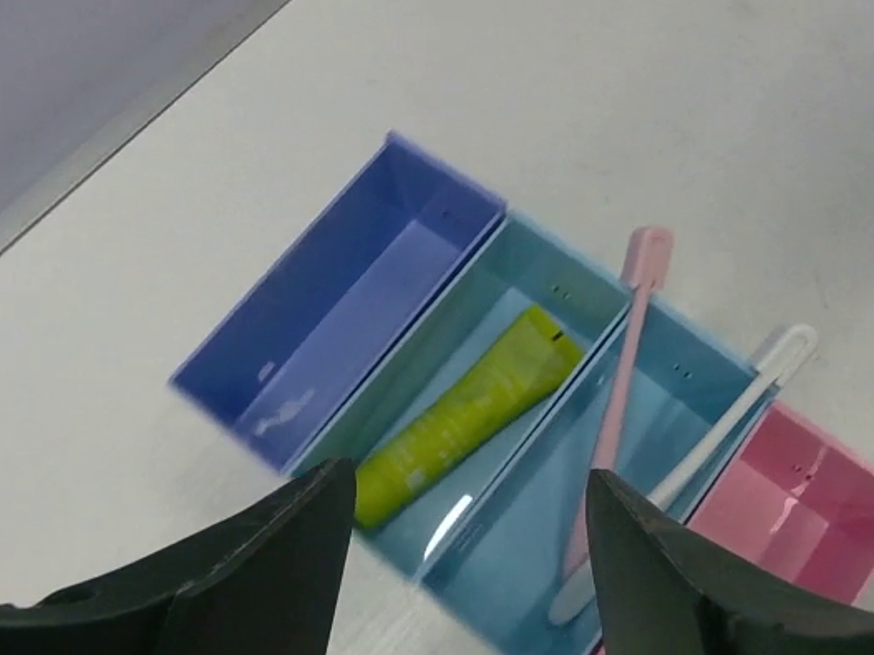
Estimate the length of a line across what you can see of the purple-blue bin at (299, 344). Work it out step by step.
Actual size ≈ 18.3 cm
Edge pixels: (227, 428), (449, 166)
Apparent size = √((449 − 227)² + (428 − 166)²) = 343 px
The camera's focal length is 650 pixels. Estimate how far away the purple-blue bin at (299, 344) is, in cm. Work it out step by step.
Depth = focal length × actual size / apparent size = 650 × 18.3 / 343 = 34.7 cm
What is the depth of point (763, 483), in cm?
34.7
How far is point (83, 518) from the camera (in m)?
0.353
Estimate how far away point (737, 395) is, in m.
0.311
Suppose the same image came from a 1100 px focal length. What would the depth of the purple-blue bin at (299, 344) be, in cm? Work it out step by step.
Depth = focal length × actual size / apparent size = 1100 × 18.3 / 343 = 58.7 cm
